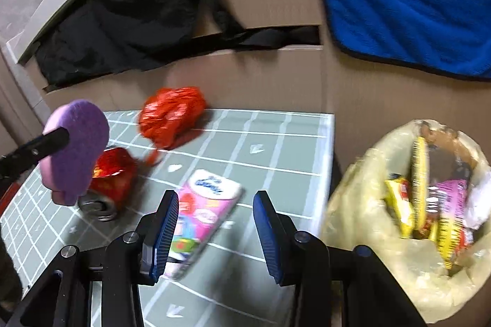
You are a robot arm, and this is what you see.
[request] From which side should air be blown at the large black cloth at x=140, y=22 to move it toward the photo's middle, right or left?
[reply] left
[request] If this photo were printed and then turned round through a half circle, which side would the large black cloth at x=140, y=22 be on, left or right?
[reply] right
